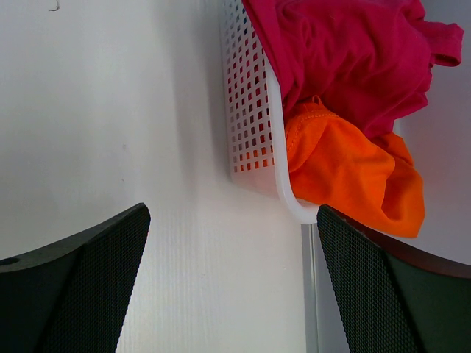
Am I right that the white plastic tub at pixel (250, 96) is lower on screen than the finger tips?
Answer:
No.
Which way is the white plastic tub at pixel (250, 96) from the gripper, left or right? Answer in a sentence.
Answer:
To grasp the white plastic tub at pixel (250, 96), the jaws have to slide right.
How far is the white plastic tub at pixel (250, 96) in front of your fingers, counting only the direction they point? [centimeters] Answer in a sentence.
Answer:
The remaining forward travel before the fingers are even with the white plastic tub at pixel (250, 96) is 14.3 cm.
